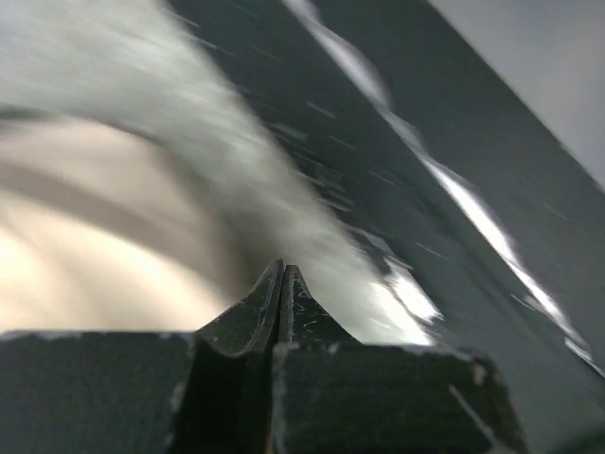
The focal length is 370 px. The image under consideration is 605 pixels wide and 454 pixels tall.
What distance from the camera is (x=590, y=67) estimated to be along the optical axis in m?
0.180

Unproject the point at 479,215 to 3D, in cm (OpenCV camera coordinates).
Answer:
(9.7, -0.7, 20.3)

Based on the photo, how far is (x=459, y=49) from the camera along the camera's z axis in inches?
7.68

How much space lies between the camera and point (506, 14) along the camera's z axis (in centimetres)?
18.7

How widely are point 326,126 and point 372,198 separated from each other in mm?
51

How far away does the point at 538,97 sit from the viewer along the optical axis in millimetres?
188

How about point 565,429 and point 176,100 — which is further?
point 176,100

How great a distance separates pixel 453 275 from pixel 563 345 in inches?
2.62

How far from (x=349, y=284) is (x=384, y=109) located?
4.18 inches

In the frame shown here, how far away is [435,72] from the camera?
0.655 feet

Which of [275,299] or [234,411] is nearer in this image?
[234,411]

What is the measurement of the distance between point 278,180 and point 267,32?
0.091m

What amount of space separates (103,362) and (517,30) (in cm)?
22.8

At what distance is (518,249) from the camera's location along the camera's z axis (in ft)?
0.652

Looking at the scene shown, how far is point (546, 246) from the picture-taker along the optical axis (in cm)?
19.4

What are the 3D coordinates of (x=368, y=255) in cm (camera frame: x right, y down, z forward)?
(4.1, 1.8, 22.7)

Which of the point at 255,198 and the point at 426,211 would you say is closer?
the point at 426,211

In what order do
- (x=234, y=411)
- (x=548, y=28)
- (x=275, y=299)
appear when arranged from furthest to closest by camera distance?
(x=548, y=28), (x=275, y=299), (x=234, y=411)

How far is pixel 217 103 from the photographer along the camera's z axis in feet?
0.810

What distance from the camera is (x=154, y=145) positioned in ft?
0.849

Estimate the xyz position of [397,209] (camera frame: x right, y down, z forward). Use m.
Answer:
(0.056, -0.010, 0.218)

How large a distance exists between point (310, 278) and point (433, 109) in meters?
0.124

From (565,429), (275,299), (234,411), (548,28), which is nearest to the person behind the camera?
(234,411)
